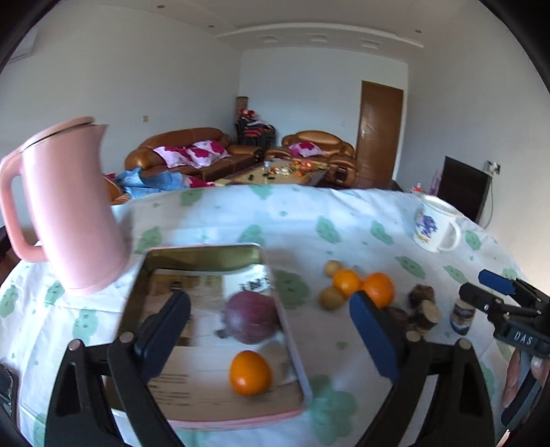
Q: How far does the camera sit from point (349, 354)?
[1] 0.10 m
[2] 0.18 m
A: 2
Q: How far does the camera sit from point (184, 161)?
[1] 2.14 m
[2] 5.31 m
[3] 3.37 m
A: 1
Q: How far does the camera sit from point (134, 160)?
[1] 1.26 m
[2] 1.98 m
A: 2
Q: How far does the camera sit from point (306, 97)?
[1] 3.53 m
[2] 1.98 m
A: 1
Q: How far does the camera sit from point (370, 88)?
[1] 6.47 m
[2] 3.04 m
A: 2
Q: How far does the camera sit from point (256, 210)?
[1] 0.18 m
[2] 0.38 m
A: 2
